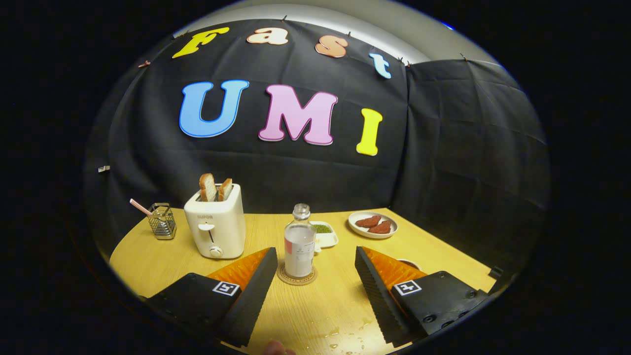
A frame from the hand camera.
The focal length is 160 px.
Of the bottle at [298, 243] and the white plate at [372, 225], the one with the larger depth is the white plate.
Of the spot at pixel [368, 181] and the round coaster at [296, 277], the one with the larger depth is the spot at pixel [368, 181].
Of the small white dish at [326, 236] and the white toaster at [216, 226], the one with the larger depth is the small white dish.
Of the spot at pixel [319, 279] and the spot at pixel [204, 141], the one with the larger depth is the spot at pixel [204, 141].
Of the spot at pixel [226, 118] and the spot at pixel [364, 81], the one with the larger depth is the spot at pixel [364, 81].
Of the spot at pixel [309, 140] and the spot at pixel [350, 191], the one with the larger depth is the spot at pixel [350, 191].
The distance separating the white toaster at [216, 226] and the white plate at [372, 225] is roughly 51.8 centimetres.
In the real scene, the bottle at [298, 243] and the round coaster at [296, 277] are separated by 12.0 centimetres, point to point.
